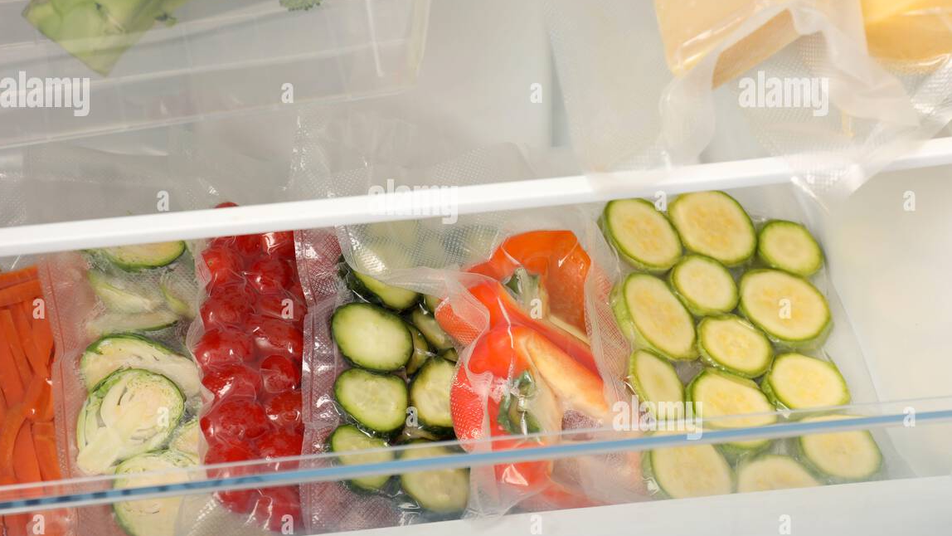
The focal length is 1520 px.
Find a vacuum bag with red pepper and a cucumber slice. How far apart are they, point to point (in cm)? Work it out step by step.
Vacuum bag with red pepper: at (457, 363), depth ~ 77.4 cm
Cucumber slice: at (137, 359), depth ~ 79.4 cm
Difference in the image plane ~ 16.6 cm
Depth difference = 79.4 - 77.4 = 2.0 cm
Straight-line distance = sqrt(difference in the image plane**2 + depth difference**2) = sqrt(16.6**2 + 2.0**2) = 16.7 cm
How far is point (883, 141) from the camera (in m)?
0.677
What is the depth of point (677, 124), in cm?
68.1
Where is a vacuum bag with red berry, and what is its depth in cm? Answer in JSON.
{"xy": [248, 382], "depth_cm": 78.3}
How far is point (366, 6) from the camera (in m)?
0.663
